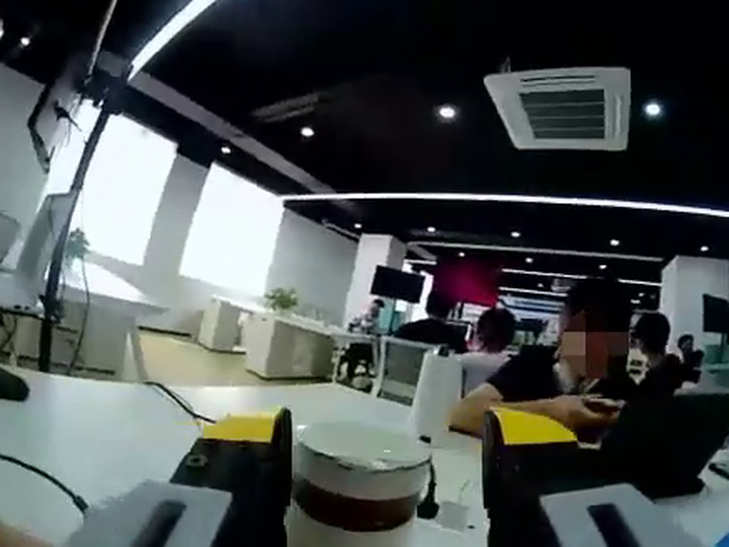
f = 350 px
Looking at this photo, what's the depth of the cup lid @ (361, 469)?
11.0 centimetres

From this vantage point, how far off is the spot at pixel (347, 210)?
626.7 centimetres

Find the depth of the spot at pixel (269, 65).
282.8 centimetres

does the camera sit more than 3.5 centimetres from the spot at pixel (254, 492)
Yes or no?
yes

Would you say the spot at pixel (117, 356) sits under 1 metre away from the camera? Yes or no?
no

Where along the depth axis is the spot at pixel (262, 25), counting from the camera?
228.4 centimetres

